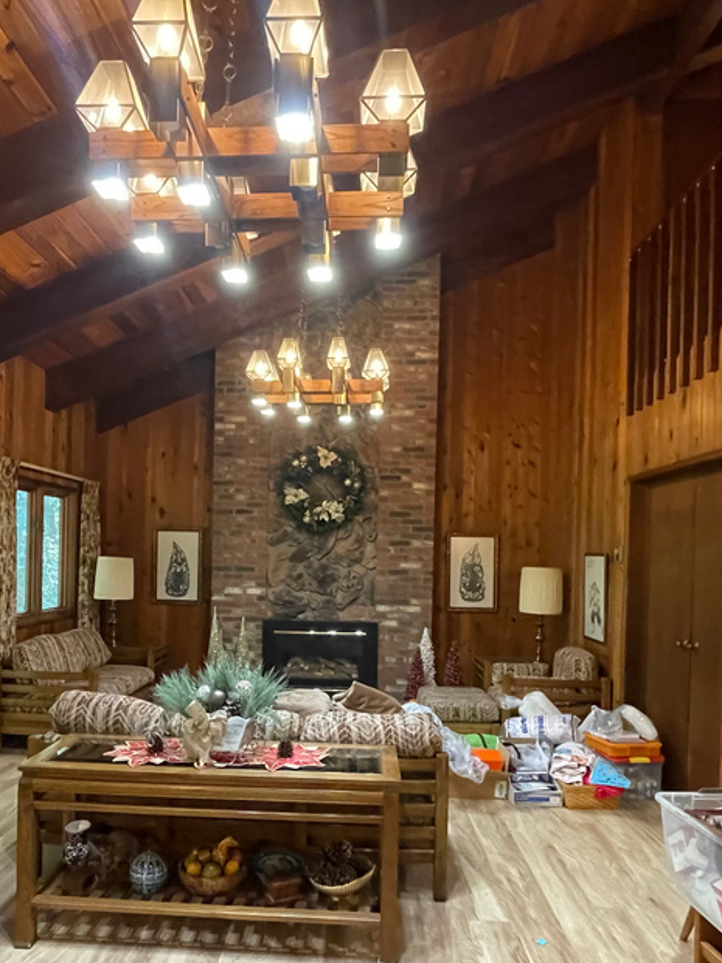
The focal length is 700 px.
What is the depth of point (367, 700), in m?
3.553
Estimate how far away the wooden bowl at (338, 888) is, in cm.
262.7
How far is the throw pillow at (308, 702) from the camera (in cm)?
331.6
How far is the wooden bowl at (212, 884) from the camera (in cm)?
268.8
